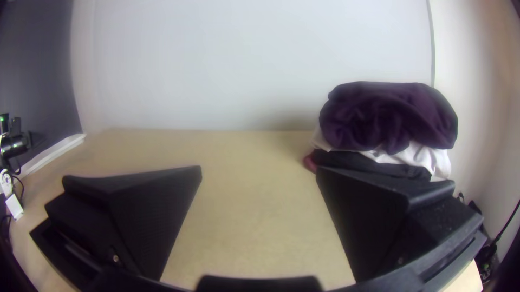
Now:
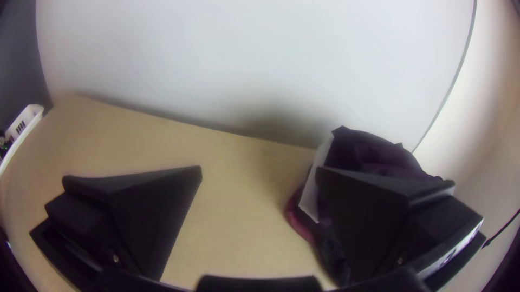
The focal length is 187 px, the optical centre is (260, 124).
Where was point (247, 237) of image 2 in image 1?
[271, 180]
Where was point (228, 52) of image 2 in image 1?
[245, 73]
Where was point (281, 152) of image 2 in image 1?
[299, 135]
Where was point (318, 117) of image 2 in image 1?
hidden
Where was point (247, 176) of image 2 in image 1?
[271, 148]
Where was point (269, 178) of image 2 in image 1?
[289, 148]
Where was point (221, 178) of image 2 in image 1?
[249, 151]
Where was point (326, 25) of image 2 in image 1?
[309, 36]
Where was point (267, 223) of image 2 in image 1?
[289, 171]
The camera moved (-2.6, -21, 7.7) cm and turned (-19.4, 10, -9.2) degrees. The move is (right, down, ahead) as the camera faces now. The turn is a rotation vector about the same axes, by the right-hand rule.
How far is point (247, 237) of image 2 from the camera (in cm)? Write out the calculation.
In image 1: (271, 180)
Lens distortion: too large to triangulate
Depth ~ 27.7 cm
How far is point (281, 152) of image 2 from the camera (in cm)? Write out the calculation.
In image 1: (299, 135)
Lens distortion: small
Corrected for the turn = (299, 135) rotated by (19.4, -10, 9.2) degrees = (269, 74)
Shift in y = 74 - 152 = -78 px
Pixels from centre = 74 - 124 = -50 px
Depth = (focal length * move down - pixels from centre * move ahead) / shift = (187 * (-21) - (-50) * 7.7) / (-78) = (-3927 - (-385)) / (-78) = -3542 / (-78) = 45.4 cm
